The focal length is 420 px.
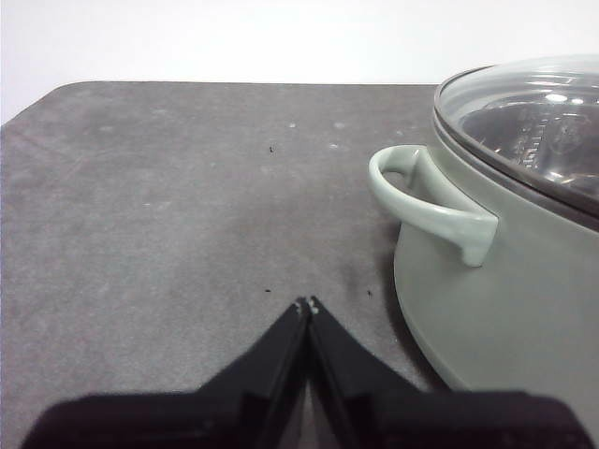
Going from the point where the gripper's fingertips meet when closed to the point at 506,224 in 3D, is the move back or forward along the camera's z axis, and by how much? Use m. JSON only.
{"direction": "forward", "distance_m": 0.035}

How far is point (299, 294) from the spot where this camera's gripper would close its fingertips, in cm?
17.3

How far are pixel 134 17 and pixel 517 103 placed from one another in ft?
2.040

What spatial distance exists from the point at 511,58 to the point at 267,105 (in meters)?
0.446

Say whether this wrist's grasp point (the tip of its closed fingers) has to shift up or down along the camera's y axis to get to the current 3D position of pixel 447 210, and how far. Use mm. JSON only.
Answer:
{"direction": "up", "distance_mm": 33}

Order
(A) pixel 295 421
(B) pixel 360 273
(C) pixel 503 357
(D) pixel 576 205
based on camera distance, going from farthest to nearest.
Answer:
(B) pixel 360 273 → (C) pixel 503 357 → (D) pixel 576 205 → (A) pixel 295 421

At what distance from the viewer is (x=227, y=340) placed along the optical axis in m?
0.267

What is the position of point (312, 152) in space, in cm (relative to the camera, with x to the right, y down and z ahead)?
(0.7, -8.7, 50.6)

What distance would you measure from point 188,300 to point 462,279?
0.185 m

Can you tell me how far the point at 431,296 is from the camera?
0.743 feet

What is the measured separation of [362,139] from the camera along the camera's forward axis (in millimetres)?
541

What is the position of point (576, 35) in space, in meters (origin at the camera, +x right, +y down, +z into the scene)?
(0.464, -0.328, 0.732)

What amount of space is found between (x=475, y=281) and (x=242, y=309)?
0.158 meters

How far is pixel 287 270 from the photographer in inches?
12.77

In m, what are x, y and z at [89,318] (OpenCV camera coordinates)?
(-0.142, 0.061, 0.280)

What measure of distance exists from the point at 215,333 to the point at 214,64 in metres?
0.577

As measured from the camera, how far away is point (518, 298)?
0.570ft

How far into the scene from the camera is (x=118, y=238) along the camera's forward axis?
1.158 ft

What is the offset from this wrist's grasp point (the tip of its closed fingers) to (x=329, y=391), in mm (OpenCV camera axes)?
(5, 7, -47)

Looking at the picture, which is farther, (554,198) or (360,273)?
(360,273)

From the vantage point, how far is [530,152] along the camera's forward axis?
11.75 inches

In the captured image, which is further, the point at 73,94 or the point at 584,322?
the point at 73,94

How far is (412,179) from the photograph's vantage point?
8.85 inches

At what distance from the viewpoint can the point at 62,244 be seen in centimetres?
34.5

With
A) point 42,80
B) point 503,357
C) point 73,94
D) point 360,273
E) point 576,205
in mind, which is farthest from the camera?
point 42,80

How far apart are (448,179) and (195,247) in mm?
221

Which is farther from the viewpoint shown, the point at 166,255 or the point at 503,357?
the point at 166,255
